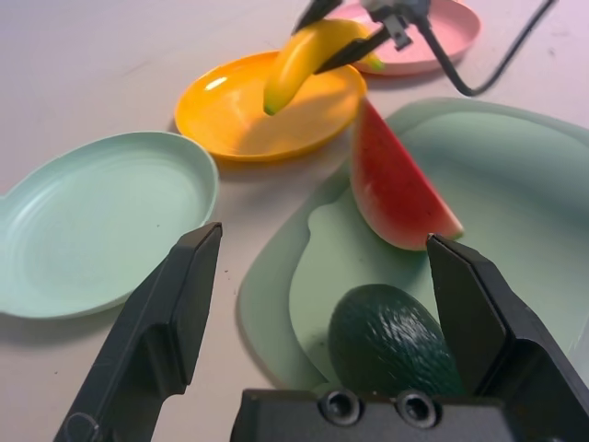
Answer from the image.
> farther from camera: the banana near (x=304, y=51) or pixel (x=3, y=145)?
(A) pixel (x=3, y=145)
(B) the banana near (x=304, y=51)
(A) pixel (x=3, y=145)
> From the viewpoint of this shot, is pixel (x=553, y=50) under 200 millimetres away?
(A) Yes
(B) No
(B) No
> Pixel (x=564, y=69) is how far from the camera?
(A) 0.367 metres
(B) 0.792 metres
(A) 0.367 metres
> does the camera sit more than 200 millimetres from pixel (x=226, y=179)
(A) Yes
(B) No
(A) Yes
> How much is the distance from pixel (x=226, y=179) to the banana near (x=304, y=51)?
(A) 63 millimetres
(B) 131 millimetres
(B) 131 millimetres
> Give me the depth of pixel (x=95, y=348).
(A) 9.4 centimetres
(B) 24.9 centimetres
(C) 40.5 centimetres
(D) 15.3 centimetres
(B) 24.9 centimetres
